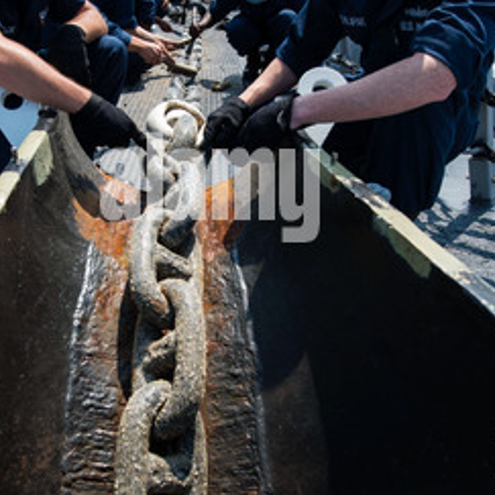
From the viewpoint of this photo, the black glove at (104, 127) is 1.61 m away.
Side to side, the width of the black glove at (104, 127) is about 0.11 m.
